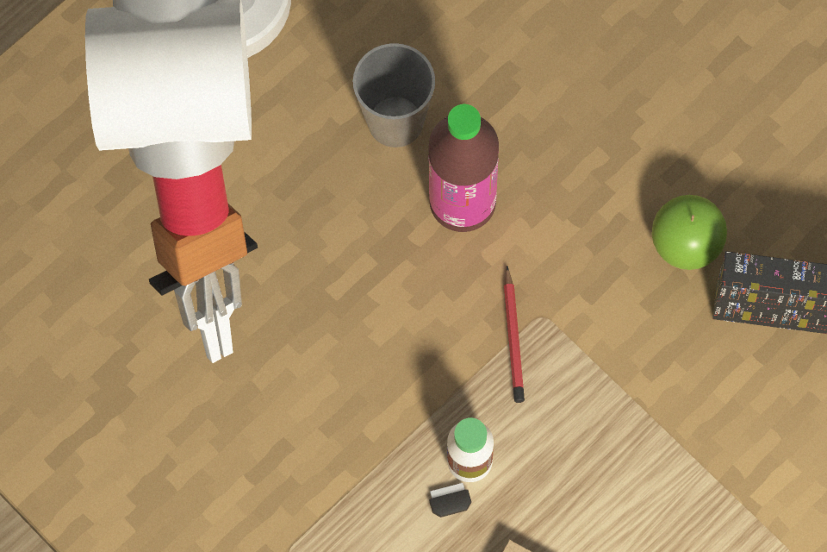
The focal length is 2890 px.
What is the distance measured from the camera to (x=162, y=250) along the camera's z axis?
2327mm

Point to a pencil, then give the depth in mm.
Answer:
(513, 339), 2767 mm

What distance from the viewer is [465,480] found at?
8.948ft

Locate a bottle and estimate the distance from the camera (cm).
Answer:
(463, 170), 267.2 cm

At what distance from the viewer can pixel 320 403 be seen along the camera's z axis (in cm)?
275.9

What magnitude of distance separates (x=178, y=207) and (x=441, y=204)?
52.9 cm

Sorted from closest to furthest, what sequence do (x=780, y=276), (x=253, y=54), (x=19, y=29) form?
(x=780, y=276) < (x=253, y=54) < (x=19, y=29)

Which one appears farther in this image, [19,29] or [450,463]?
[19,29]

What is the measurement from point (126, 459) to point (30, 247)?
9.30 inches

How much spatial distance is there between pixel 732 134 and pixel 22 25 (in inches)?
54.51

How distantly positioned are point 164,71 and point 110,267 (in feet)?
2.151

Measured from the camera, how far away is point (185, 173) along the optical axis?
88.25 inches

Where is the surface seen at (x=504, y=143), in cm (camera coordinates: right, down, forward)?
(9.0, -13.0, 284.6)

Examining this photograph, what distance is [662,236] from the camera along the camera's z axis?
9.042 feet

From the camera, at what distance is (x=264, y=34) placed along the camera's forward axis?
285.3 centimetres

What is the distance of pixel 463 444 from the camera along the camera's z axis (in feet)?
8.690

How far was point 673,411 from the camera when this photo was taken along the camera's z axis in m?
2.752

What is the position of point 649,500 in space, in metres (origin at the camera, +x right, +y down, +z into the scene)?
(0.223, 0.212, 2.723)
